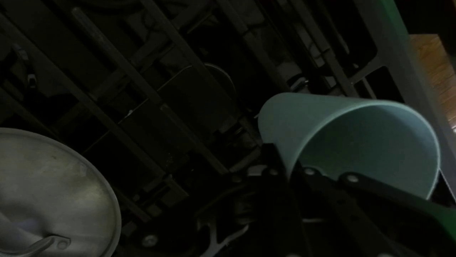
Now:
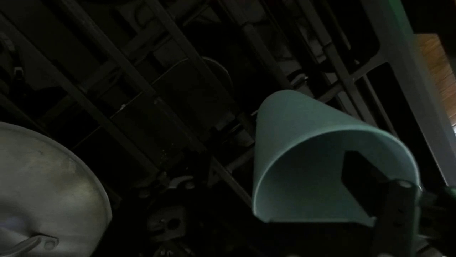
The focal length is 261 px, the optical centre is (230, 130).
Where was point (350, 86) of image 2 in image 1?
[349, 89]
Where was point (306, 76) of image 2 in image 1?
[306, 80]
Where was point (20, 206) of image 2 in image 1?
[34, 208]
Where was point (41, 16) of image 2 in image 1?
[53, 28]
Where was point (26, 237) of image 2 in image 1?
[40, 238]
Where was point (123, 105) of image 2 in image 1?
[130, 110]
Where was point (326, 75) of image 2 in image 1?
[326, 78]
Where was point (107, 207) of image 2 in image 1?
[116, 209]
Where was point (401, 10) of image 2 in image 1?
[397, 16]
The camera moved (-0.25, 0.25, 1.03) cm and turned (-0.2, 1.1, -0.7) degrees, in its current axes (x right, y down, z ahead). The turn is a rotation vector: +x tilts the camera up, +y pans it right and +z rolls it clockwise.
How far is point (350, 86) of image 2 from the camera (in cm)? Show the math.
In image 1: (349, 89)
Lens distortion: small
With the camera's turn undone = (349, 89) rotated by (0.2, -1.1, 0.7) degrees = (344, 90)
Shift in x = 344 - 350 = -6 px, too small to triangulate
Depth by eye ≈ 25.9 cm
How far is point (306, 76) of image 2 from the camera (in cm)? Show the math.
In image 1: (306, 80)
Lens distortion: small
With the camera's turn undone = (306, 80) rotated by (0.2, -1.1, 0.7) degrees = (301, 80)
Shift in x = 301 - 306 = -5 px, too small to triangulate
Depth by eye ≈ 30.4 cm
